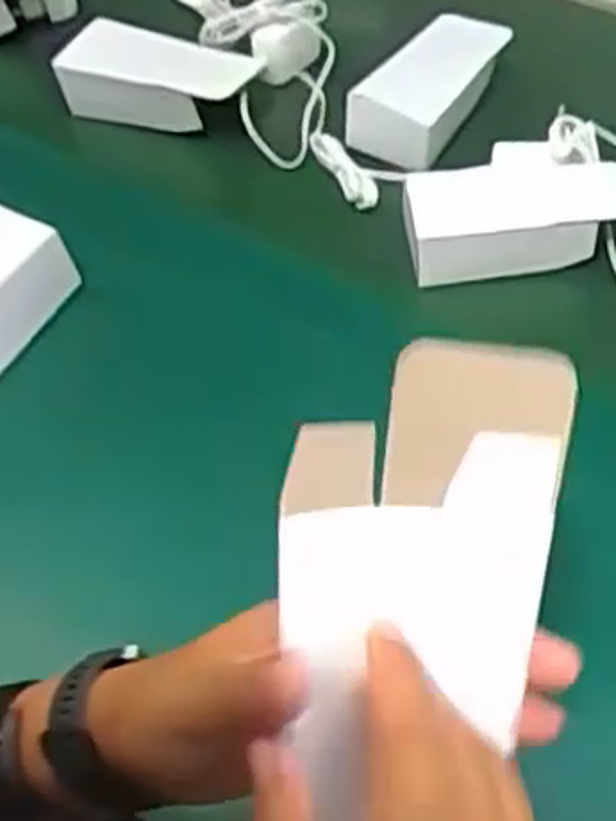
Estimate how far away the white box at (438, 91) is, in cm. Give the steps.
Endpoints: (472, 18), (370, 157)
True size: about 12.6 cm
Size in pixels = sqrt((472 - 370)^2 + (157 - 18)^2) = 172 px
Focal length: about 1030 px
Distance from the camera = focal length * true size / size in pixels = 1030 * 12.6 / 172 = 75.5 cm
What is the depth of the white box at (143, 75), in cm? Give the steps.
Endpoints: (57, 53), (231, 97)
True size: about 13.2 cm
Size in pixels = sqrt((231 - 57)^2 + (97 - 53)^2) = 179 px
Distance from the camera = focal length * true size / size in pixels = 1030 * 13.2 / 179 = 76.0 cm
